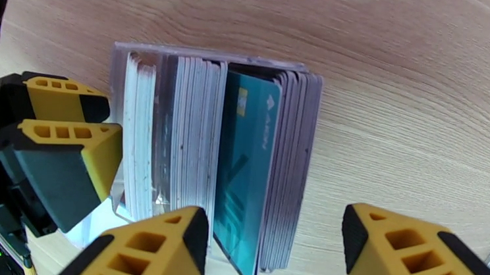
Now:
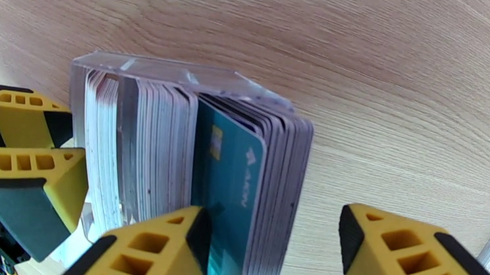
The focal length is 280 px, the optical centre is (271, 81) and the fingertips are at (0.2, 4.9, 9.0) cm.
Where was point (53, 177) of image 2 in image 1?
[91, 144]
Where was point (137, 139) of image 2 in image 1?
[174, 99]
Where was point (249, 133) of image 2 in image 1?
[269, 83]
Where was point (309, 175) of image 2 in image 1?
[327, 152]
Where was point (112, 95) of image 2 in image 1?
[152, 67]
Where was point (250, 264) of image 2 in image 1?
[269, 212]
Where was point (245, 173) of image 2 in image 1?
[266, 117]
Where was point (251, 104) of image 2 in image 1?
[271, 66]
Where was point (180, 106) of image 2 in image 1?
[212, 69]
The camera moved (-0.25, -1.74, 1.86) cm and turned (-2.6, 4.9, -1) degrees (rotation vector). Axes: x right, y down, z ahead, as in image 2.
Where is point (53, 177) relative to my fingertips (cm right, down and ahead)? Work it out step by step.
Same point in image 1: (91, 144)
Lens distortion: too large to triangulate
Depth by eye ≈ 8.0 cm
Right of the camera ≈ -9.0 cm
Down from the camera ≈ 4.0 cm
From the fingertips = (right, down, depth) - fingertips = (-9.0, 4.0, 8.0) - (0.2, 4.9, 9.0) = (-9.2, -0.9, -1.0) cm
Is that point where the fingertips would close? no
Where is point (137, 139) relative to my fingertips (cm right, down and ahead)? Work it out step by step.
Same point in image 1: (174, 99)
Lens distortion: too large to triangulate
Depth by eye ≈ 8.1 cm
Right of the camera ≈ -4.4 cm
Down from the camera ≈ 1.9 cm
From the fingertips = (right, down, depth) - fingertips = (-4.4, 1.9, 8.1) - (0.2, 4.9, 9.0) = (-4.6, -3.0, -0.9) cm
Is that point where the fingertips would close? no
